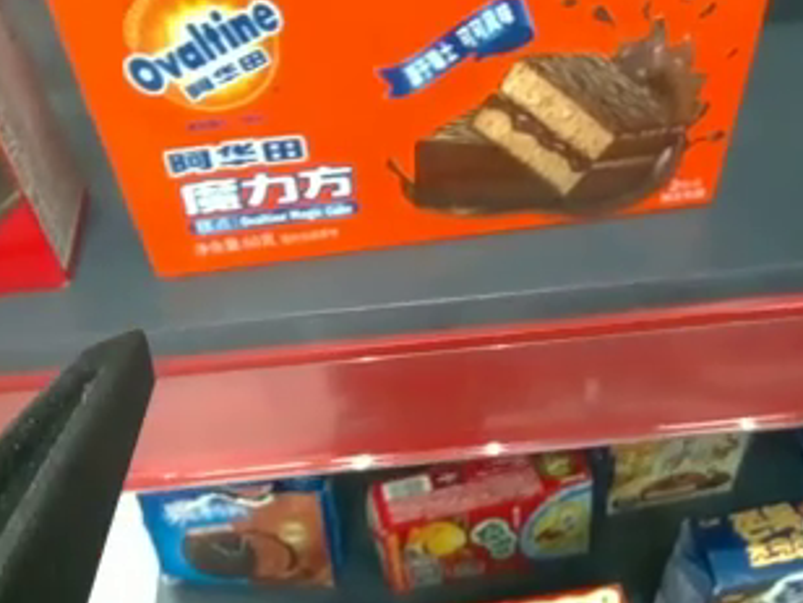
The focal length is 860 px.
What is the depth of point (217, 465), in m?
0.258
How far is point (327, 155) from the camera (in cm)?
23.5
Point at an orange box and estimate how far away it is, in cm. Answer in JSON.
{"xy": [415, 95], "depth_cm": 22.3}
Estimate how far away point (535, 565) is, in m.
0.635
